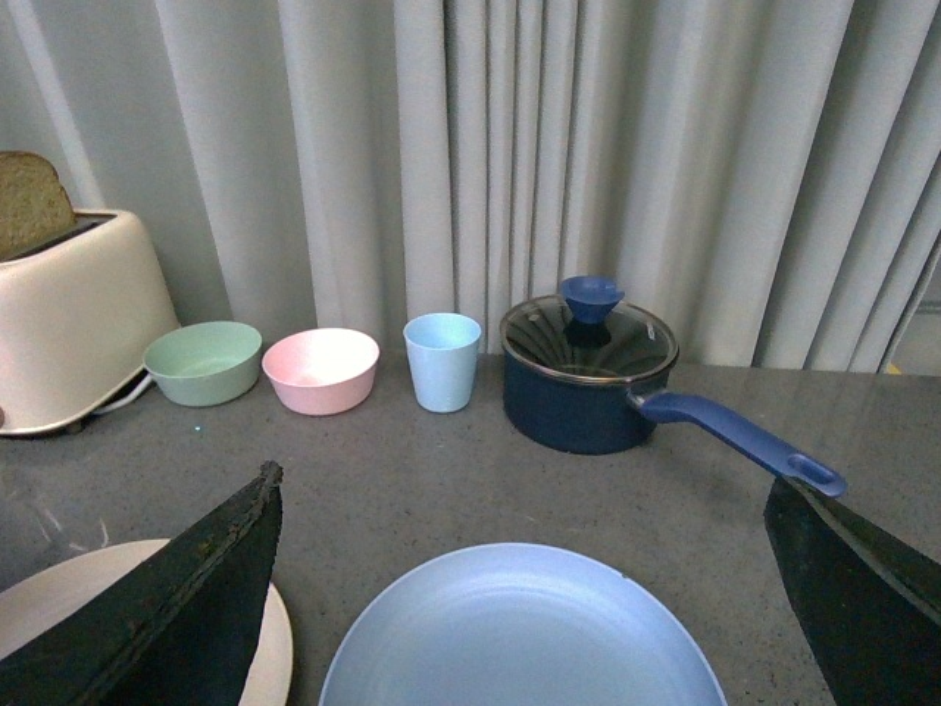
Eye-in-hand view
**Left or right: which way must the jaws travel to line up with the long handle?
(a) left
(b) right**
b

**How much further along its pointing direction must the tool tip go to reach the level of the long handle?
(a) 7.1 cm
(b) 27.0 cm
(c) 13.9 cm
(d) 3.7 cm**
b

